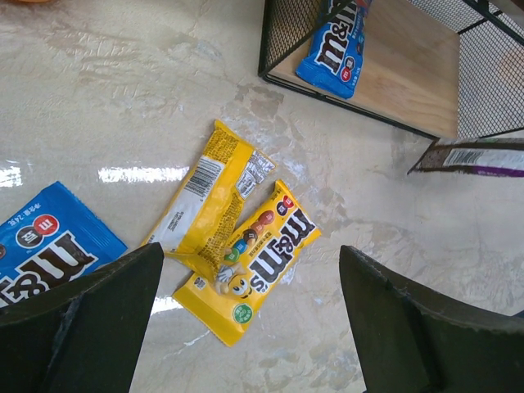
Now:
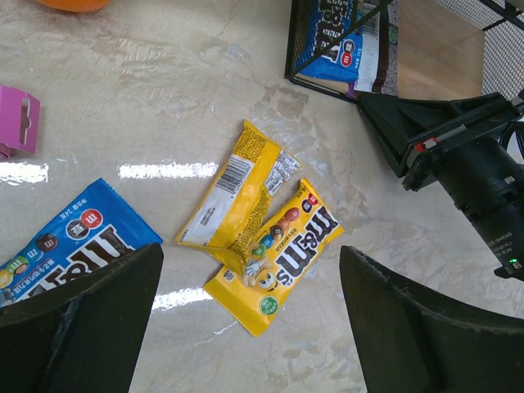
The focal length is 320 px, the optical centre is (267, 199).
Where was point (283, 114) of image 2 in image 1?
[257, 113]
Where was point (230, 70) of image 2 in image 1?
[200, 67]
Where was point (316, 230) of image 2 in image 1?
[292, 234]
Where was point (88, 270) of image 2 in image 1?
[40, 281]
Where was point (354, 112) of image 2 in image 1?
[331, 112]
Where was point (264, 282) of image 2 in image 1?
[238, 289]
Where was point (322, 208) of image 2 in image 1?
[299, 211]
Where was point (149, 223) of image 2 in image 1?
[112, 228]
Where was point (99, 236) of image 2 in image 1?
[55, 243]
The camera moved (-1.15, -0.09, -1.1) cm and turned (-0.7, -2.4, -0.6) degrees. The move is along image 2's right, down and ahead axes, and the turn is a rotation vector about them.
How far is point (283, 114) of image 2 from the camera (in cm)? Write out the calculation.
In image 1: (257, 113)
Lens distortion: small
Corrected for the turn = (257, 113) rotated by (0.7, 2.4, 0.6) degrees = (271, 109)
Disparity in x = 271 - 283 = -12 px
Pixels from centre = 271 - 267 = 4 px
Depth = (focal length * move right - pixels from centre * move ahead) / disparity = (320 * (-1.15) - 4 * (-1.1)) / (-12) = (-368 - (-4.4)) / (-12) = -363.6 / (-12) = 30.3 cm
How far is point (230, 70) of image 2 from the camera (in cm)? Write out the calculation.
In image 1: (200, 67)
Lens distortion: small
Corrected for the turn = (200, 67) rotated by (0.7, 2.4, 0.6) degrees = (215, 63)
Disparity in x = 215 - 230 = -15 px
Pixels from centre = 215 - 267 = -52 px
Depth = (focal length * move right - pixels from centre * move ahead) / disparity = (320 * (-1.15) - (-52) * (-1.1)) / (-15) = (-368 - 57.2) / (-15) = -425.2 / (-15) = 28.3 cm
